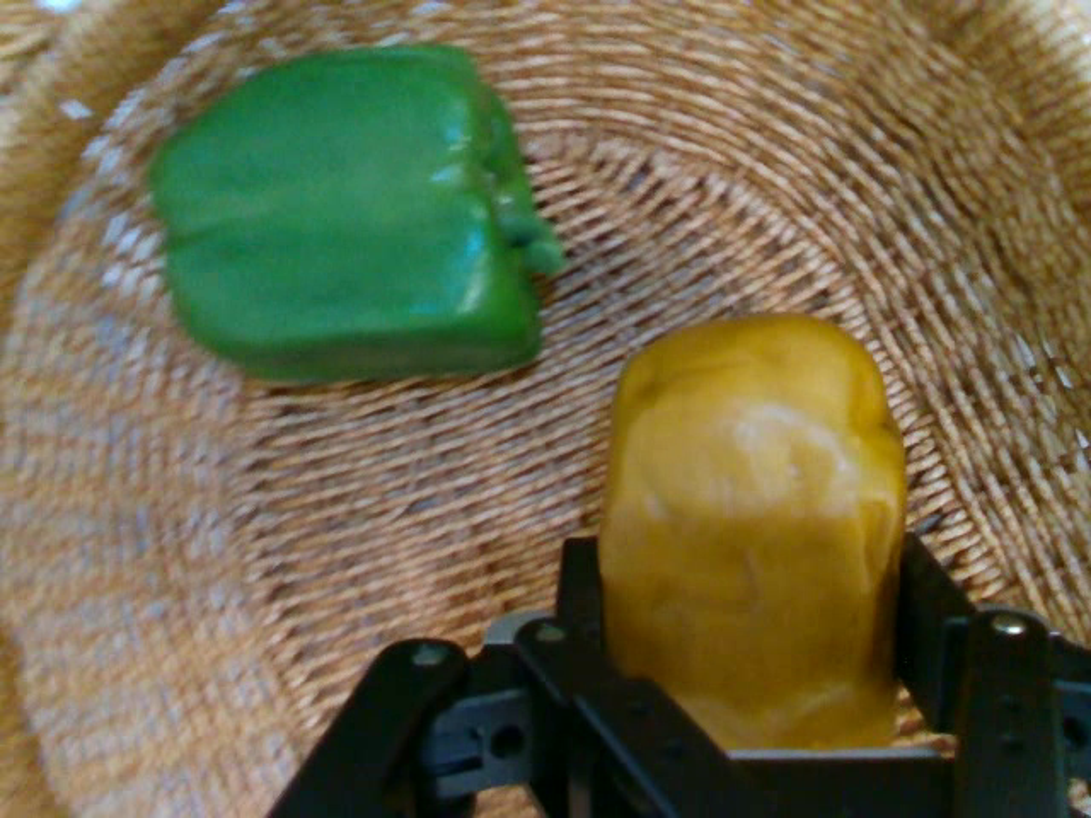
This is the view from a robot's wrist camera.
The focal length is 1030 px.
how wide would u say the green bell pepper @ column 350, row 212 is
Answer in centimetres. Roughly is fine. Write numbers in words.
=> Eight centimetres.
From the camera's point of view, is the green bell pepper @ column 350, row 212 or the yellow bell pepper @ column 750, row 479 farther away?
=> The green bell pepper.
Between the yellow bell pepper @ column 750, row 479 and the green bell pepper @ column 350, row 212, what's the distance? Answer in centimetres. Roughly is fine. Write numbers in words.
=> Ten centimetres.
